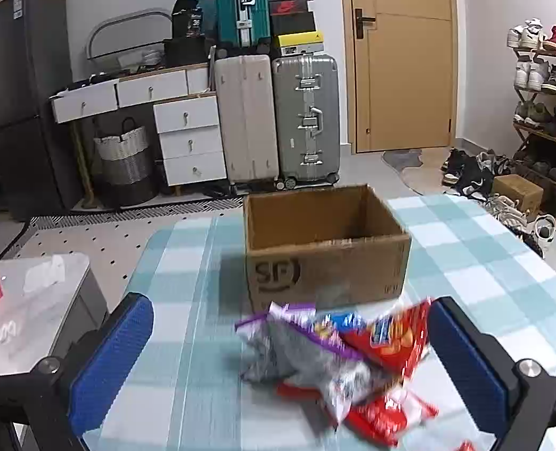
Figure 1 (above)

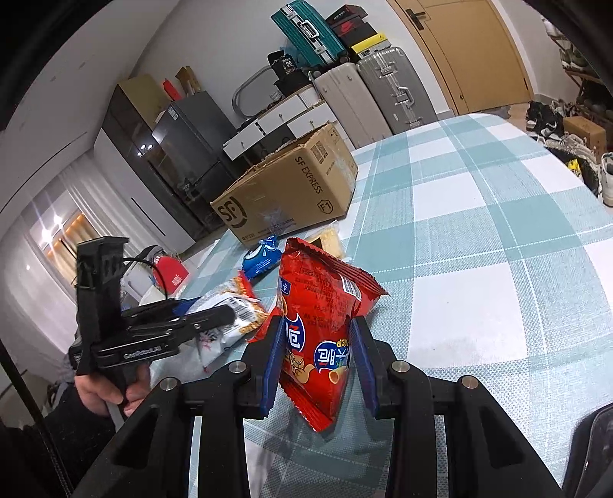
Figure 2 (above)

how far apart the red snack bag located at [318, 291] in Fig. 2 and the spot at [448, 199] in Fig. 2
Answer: approximately 7 in
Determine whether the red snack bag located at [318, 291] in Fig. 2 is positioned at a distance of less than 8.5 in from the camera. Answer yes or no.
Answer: yes
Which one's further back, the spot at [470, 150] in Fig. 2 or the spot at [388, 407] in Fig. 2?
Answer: the spot at [470, 150] in Fig. 2
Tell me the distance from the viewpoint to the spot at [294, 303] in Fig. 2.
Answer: approximately 4 in
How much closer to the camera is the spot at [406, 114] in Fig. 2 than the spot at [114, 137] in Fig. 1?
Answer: 17 in
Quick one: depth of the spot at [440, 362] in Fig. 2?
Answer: approximately 4 in
